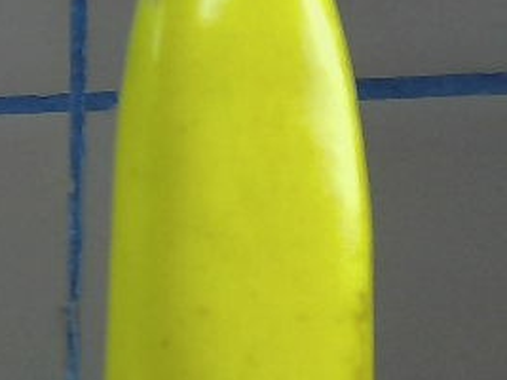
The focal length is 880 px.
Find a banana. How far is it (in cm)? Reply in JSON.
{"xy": [242, 322], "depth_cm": 10.5}
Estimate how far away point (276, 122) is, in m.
0.110
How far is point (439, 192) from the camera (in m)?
0.393
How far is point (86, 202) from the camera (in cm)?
46.0
